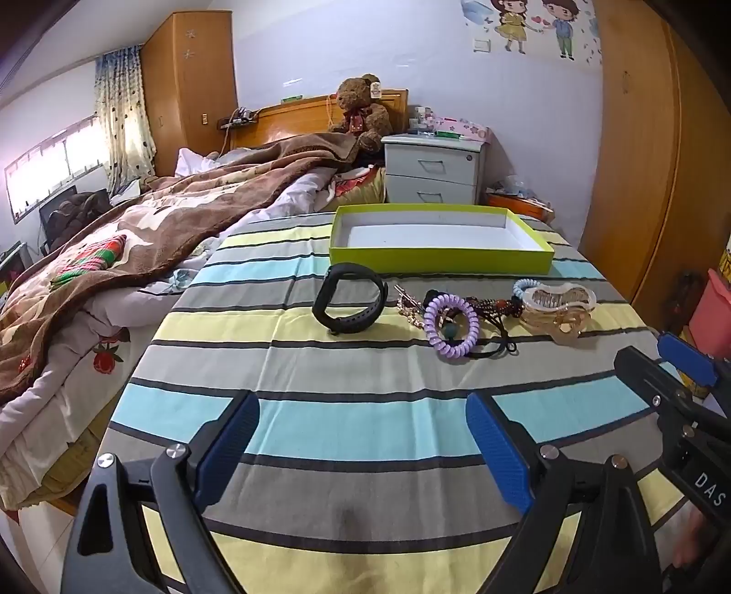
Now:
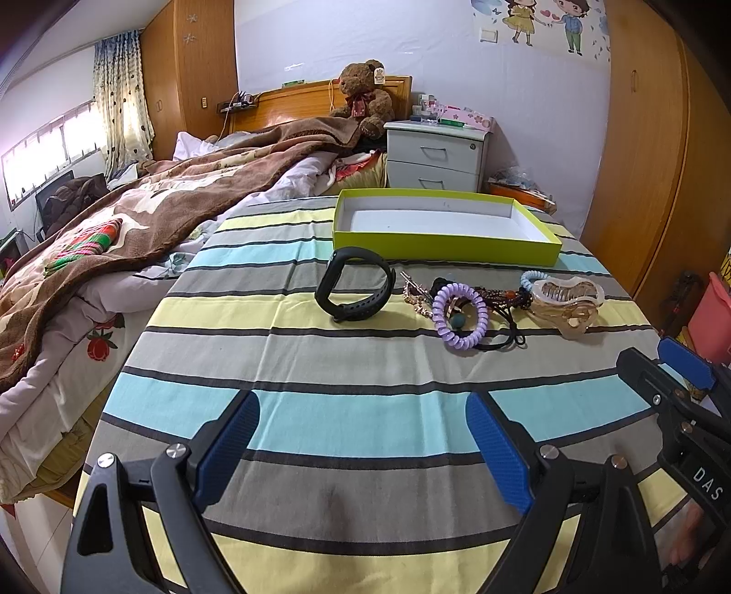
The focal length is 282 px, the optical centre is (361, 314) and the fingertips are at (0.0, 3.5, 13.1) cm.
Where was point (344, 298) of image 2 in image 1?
[341, 312]
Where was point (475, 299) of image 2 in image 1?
[466, 309]
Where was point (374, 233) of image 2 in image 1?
[370, 248]
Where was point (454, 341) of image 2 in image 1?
[446, 350]
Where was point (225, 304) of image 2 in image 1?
[227, 319]
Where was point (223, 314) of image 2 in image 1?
[226, 328]
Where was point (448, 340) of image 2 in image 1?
[439, 349]
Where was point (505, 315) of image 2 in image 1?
[496, 324]
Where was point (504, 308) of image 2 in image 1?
[495, 317]
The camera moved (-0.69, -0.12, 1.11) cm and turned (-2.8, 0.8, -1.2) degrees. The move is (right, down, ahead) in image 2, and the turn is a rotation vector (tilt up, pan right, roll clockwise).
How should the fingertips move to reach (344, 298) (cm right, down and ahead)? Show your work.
Match in image 1: (341, 312)
Lens distortion: small
Without the rotation = (341, 312) rotated by (2.8, -0.8, 1.2) degrees = (337, 298)
Parallax in x = 337 − 344 = -7 px, too small to triangulate
Depth by eye ≈ 25.4 cm
Right of the camera = (x − centre x) × depth / focal length = (344 − 361) × 25.4 / 282 = -1.5 cm
Down from the camera = (y − centre y) × depth / focal length = (298 − 314) × 25.4 / 282 = -1.4 cm
From the fingertips = (right, down, depth) − fingertips = (-1.5, -1.4, 25.4) − (0.0, 3.5, 13.1) = (-1.5, -4.9, 12.3) cm
Between the fingers? no
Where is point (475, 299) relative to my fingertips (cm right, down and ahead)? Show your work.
Match in image 1: (466, 309)
Lens distortion: too large to triangulate
Depth by eye ≈ 21.8 cm
Right of the camera ≈ 9.4 cm
Down from the camera ≈ -1.2 cm
From the fingertips = (right, down, depth) − fingertips = (9.4, -1.2, 21.8) − (0.0, 3.5, 13.1) = (9.4, -4.7, 8.7) cm
Between the fingers? no
